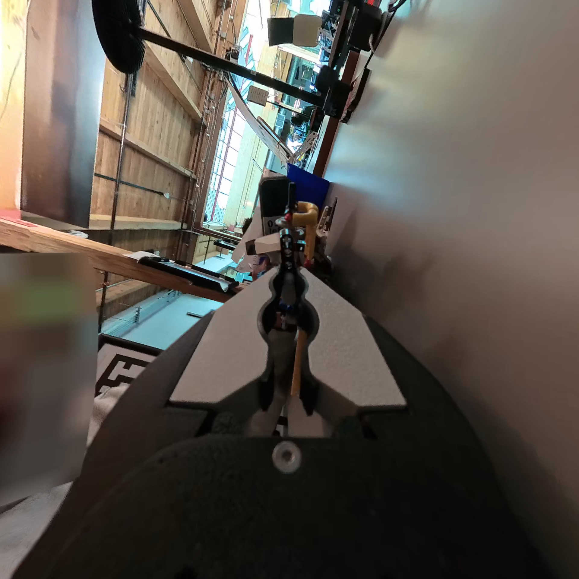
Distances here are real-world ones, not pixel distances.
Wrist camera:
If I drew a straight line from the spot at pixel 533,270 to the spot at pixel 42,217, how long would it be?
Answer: I get 125.0 in.
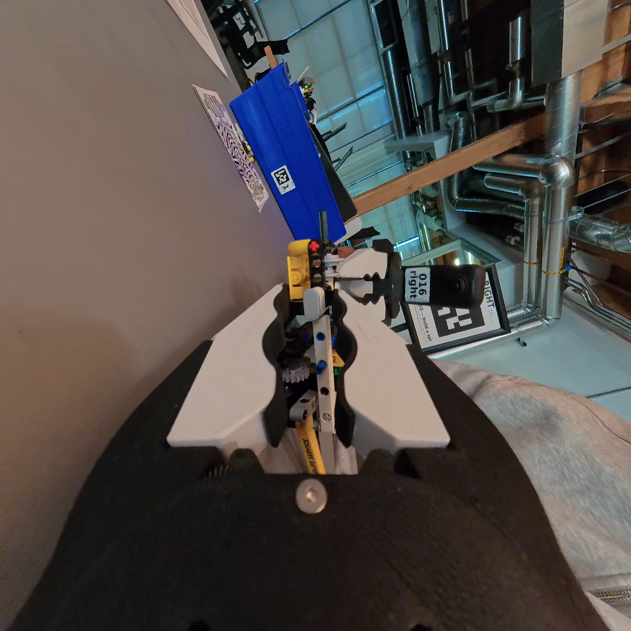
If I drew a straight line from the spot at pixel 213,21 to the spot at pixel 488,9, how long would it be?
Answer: I get 119.7 in.
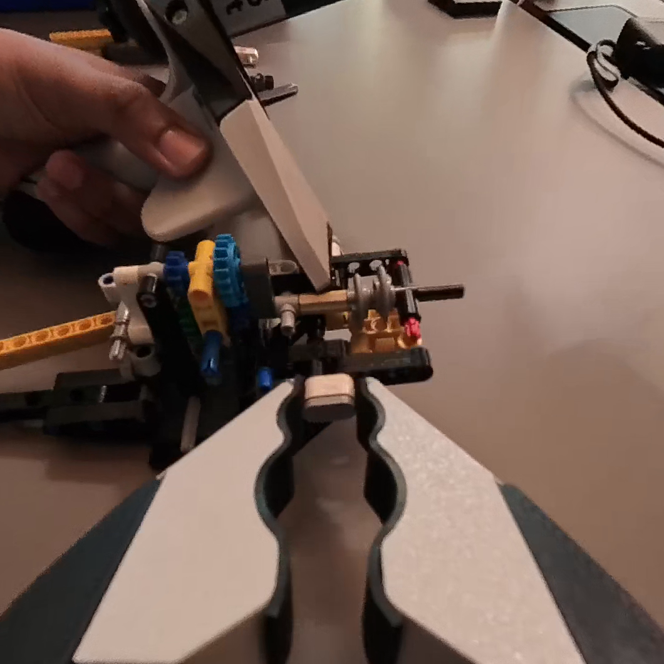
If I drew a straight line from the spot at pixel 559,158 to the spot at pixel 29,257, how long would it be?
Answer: I get 13.0 in.
